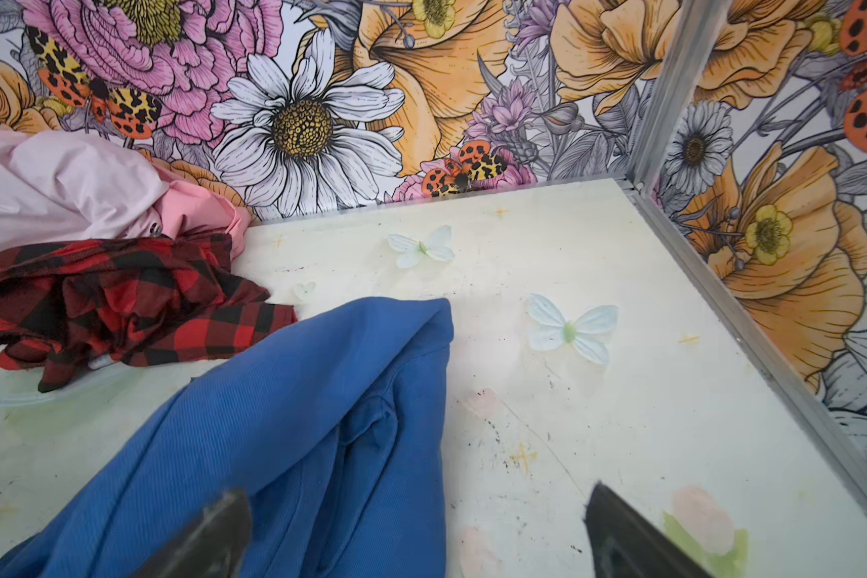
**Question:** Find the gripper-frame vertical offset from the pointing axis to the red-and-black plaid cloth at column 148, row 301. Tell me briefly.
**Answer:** Shift 8 cm down.

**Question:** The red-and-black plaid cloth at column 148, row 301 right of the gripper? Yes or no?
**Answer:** no

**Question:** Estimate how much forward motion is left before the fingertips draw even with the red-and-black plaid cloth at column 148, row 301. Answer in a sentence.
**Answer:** In the gripper's forward direction, the gap from the tips to the red-and-black plaid cloth at column 148, row 301 measures 30 cm.

